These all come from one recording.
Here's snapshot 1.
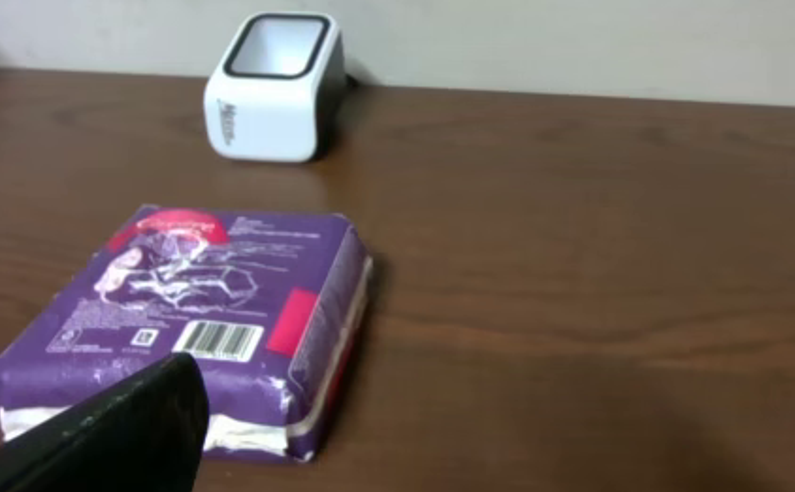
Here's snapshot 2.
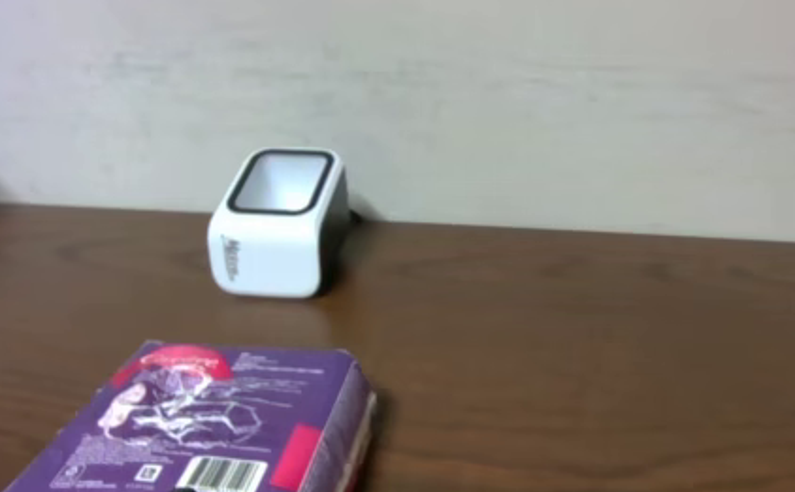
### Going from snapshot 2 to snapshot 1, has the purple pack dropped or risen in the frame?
Risen.

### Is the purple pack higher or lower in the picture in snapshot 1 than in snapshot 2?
Higher.

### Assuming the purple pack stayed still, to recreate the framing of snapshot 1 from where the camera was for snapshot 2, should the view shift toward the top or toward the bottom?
Toward the bottom.

